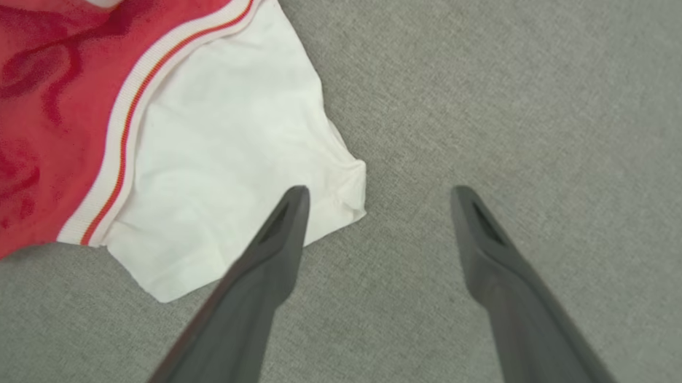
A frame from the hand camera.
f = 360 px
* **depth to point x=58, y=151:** 17.9 cm
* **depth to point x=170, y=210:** 18.2 cm
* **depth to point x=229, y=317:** 7.1 cm
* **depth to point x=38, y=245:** 19.2 cm
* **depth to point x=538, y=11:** 19.9 cm
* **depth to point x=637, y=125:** 20.2 cm
